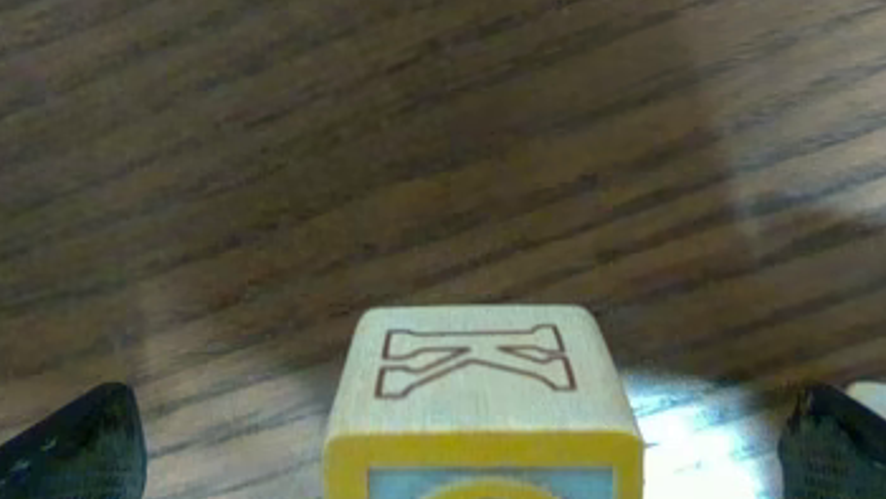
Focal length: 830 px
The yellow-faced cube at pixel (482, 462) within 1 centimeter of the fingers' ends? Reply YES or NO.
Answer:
NO
